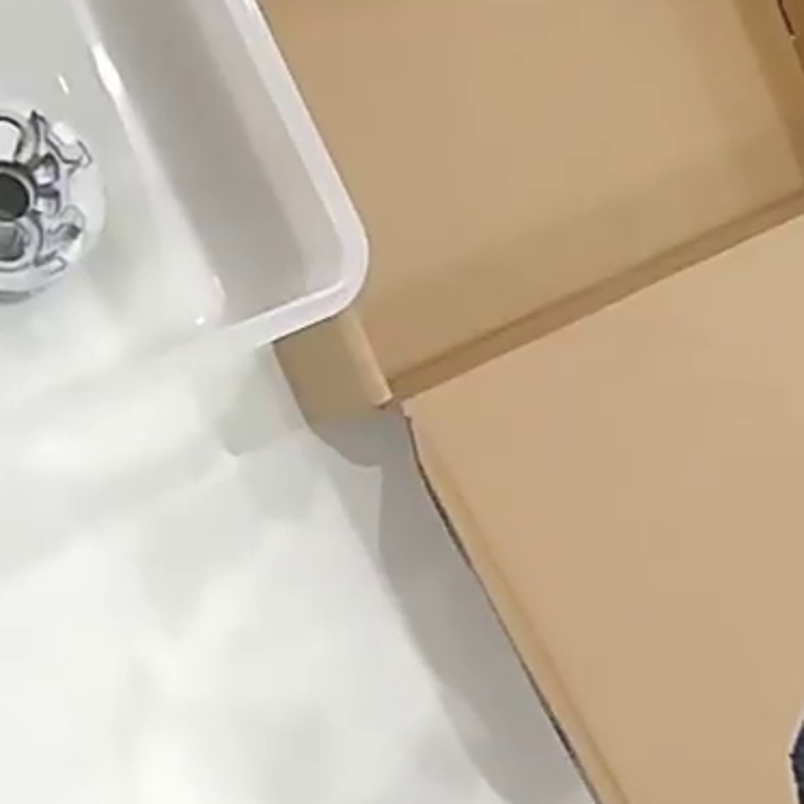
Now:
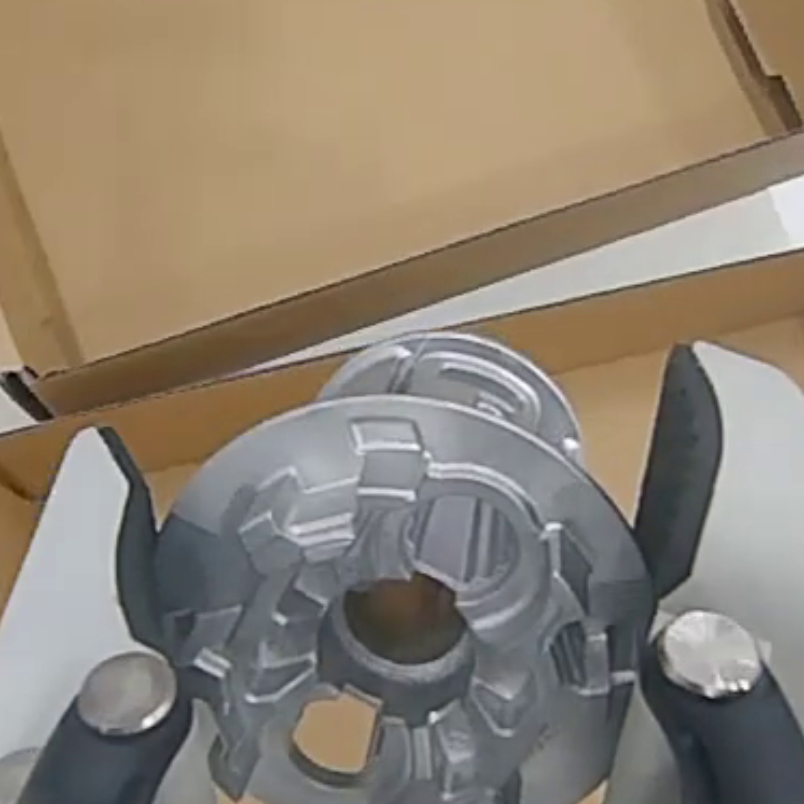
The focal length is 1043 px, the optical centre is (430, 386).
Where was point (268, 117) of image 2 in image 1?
out of view
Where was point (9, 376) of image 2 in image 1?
out of view
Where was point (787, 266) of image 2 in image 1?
out of view
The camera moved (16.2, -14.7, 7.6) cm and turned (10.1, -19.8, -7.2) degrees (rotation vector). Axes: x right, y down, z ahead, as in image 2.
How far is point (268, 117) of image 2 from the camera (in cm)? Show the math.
Same point in image 1: out of view, so can't triangulate
Estimated depth ~ 36.7 cm
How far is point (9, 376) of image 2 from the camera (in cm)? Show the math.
Same point in image 1: out of view, so can't triangulate
Estimated depth ~ 26.9 cm
